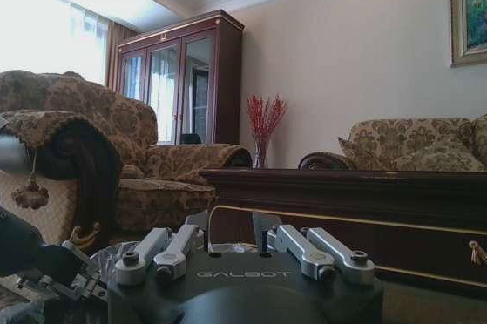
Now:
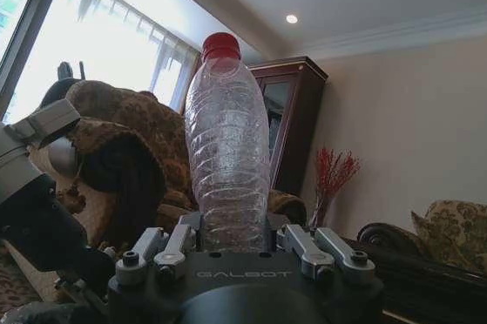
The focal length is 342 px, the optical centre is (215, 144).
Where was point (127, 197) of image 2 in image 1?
[87, 180]
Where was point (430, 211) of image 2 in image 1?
[352, 133]
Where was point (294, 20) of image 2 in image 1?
out of view
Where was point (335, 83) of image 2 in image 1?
[252, 31]
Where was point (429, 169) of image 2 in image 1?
[345, 97]
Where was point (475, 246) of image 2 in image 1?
[389, 154]
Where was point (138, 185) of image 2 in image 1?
[96, 166]
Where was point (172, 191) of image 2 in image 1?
[124, 165]
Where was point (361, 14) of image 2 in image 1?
out of view
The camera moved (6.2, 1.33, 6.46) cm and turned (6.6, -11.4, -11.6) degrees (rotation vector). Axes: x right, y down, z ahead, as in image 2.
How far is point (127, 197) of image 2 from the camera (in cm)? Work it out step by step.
Match in image 1: (87, 180)
Lens distortion: small
Corrected for the turn = (87, 180) rotated by (-6.6, 11.4, 11.6) degrees = (150, 198)
Shift in x = 150 - 127 = 23 px
Pixels from centre = 150 - 215 = -65 px
Depth = (focal length * move right - pixels from centre * move ahead) / shift = (342 * 6.2 - (-65) * 6.46) / 23 = (2120.4 - (-419.9)) / 23 = 2540.3 / 23 = 110.4 cm
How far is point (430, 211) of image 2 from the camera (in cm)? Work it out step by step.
Match in image 1: (352, 133)
Lens distortion: small
Corrected for the turn = (352, 133) rotated by (-6.6, 11.4, 11.6) degrees = (435, 212)
Shift in x = 435 - 430 = 5 px, too small to triangulate
Estimated depth: about 216.7 cm
